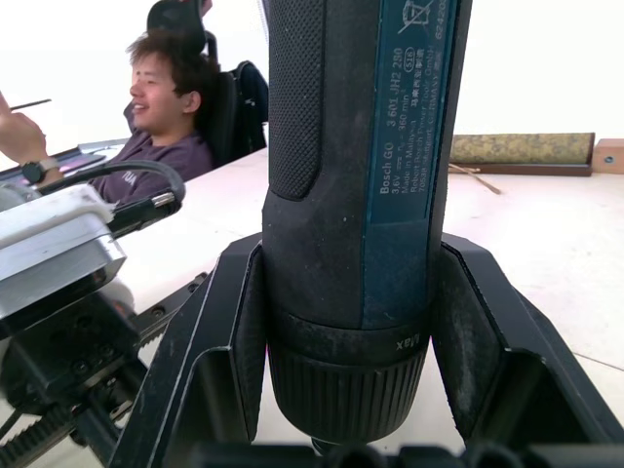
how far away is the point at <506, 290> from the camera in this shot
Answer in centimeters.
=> ~6.6 centimeters
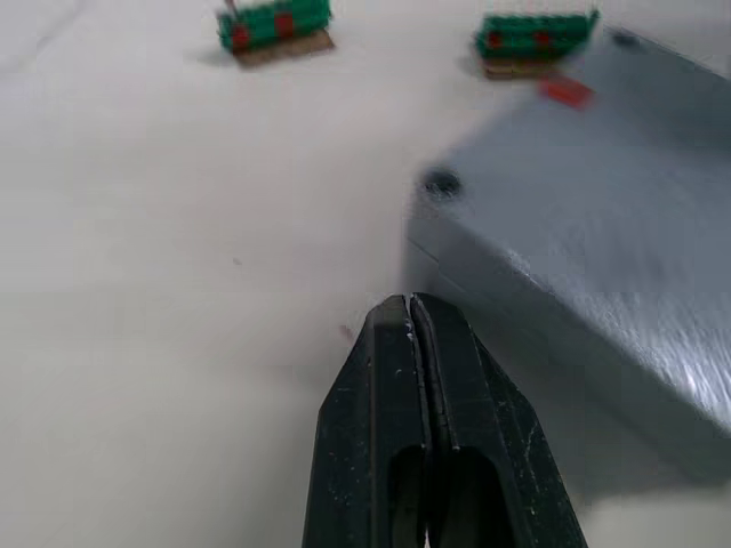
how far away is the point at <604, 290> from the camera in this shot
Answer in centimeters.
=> ~7.0 centimeters
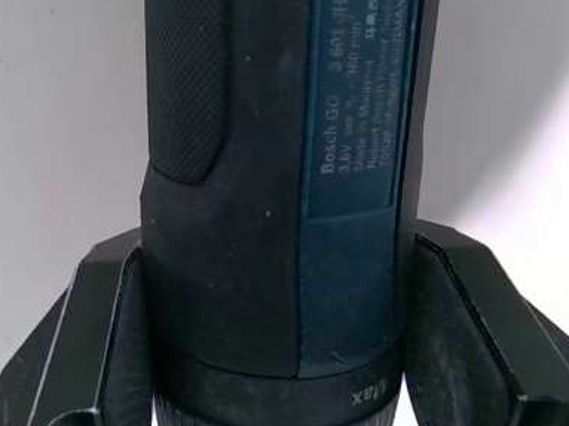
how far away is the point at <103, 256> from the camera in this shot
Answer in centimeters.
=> ~7.8 centimeters
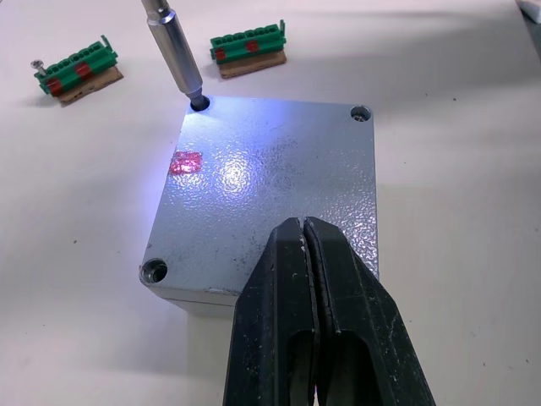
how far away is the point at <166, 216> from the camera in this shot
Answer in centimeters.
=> ~9.9 centimeters
